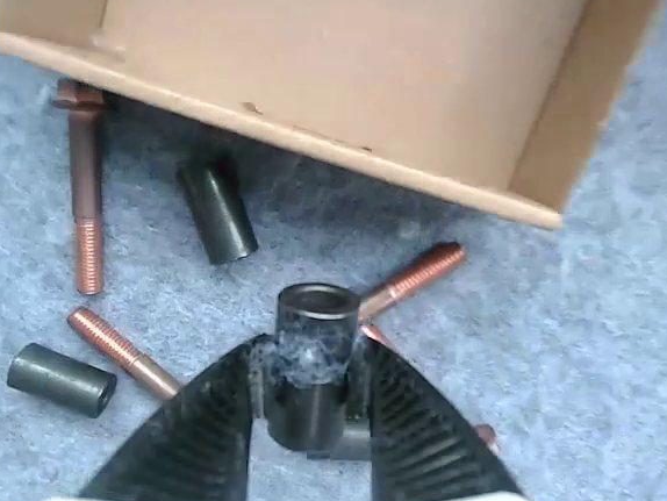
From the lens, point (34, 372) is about 194 mm away.
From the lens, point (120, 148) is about 186 mm away.
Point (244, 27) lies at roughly 172 mm from the camera.
